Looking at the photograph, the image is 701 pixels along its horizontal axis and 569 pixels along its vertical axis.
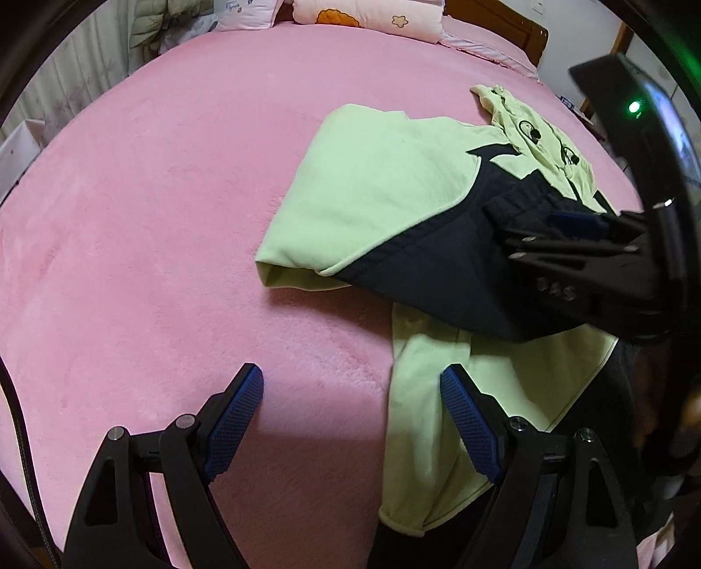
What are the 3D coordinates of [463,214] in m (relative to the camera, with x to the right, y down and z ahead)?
(0.073, -0.052, 0.154)

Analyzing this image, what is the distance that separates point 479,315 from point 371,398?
0.068 metres

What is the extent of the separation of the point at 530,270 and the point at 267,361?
140 mm

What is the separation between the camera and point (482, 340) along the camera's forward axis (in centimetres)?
13.4

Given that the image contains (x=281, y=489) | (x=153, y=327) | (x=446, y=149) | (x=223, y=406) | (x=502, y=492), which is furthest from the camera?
(x=446, y=149)

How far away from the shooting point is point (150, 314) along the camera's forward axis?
123mm

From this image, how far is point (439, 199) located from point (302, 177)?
0.285ft

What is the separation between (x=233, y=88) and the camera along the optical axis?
0.911 ft

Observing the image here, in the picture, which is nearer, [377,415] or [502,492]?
[502,492]

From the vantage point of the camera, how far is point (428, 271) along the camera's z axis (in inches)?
5.04

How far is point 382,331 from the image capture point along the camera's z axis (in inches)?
5.49

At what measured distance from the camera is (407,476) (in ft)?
0.330

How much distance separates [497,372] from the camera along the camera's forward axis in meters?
0.129

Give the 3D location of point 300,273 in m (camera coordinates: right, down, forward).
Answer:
(-0.025, -0.012, 0.139)

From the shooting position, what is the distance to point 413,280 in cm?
12.5

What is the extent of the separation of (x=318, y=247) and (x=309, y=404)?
0.243ft

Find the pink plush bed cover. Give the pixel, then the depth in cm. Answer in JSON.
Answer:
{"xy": [153, 218], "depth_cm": 15.4}

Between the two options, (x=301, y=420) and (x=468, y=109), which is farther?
(x=468, y=109)
